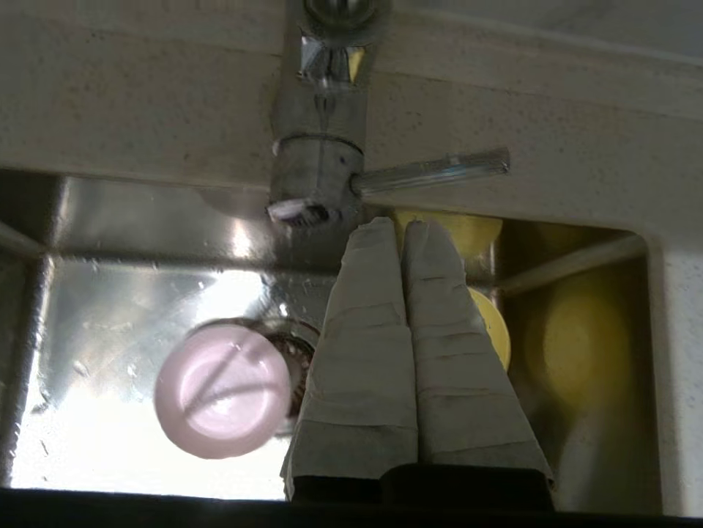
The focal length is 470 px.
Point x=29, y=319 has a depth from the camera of 17.2 inches.
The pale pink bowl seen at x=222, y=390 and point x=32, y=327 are 7.4 inches apart.
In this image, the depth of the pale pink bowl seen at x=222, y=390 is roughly 18.1 inches.
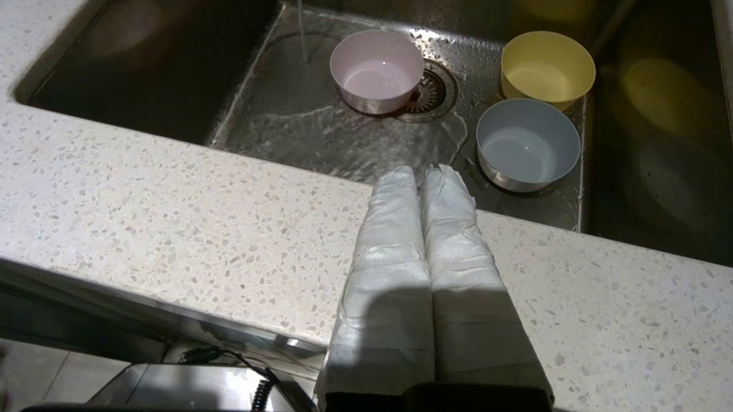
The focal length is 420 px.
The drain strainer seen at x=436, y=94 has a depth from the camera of 22.8 inches.
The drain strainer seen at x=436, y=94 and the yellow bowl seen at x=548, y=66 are 6.3 inches apart.
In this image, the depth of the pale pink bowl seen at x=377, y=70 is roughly 23.0 inches.
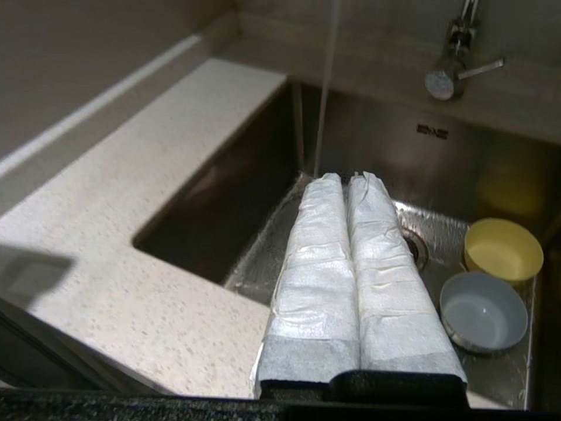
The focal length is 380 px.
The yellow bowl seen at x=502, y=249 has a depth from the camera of 24.3 inches.
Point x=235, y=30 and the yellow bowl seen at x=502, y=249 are 25.2 inches apart.
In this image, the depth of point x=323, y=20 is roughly 25.9 inches.
